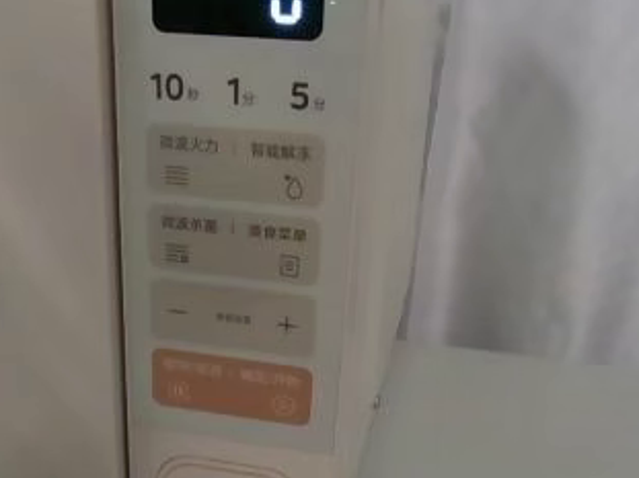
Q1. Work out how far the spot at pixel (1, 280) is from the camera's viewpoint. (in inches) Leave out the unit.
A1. 11.4

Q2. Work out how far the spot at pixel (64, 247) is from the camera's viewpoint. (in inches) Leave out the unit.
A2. 11.0

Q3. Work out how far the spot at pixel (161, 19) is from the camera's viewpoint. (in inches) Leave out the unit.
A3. 9.9

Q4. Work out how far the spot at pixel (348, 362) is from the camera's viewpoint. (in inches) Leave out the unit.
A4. 11.0

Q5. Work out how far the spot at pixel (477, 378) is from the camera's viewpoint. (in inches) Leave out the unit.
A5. 19.6

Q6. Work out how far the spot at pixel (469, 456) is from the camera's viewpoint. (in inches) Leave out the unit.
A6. 16.2

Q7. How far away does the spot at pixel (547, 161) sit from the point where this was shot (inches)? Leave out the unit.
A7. 23.1

